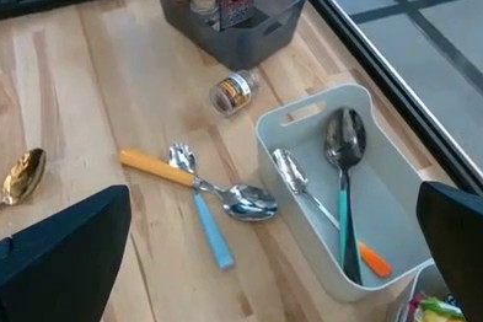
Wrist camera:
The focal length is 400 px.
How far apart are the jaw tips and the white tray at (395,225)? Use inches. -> 14.1 in.
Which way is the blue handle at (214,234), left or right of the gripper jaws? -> Left.
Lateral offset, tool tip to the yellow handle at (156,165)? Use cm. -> 11.2 cm to the left.
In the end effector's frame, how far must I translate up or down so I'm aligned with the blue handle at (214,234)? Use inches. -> 7.1 in down.
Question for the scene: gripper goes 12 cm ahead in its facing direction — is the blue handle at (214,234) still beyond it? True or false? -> True.
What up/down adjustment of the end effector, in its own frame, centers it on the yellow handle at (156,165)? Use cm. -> 13.0 cm down.
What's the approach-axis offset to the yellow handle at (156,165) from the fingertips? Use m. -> 0.311 m.
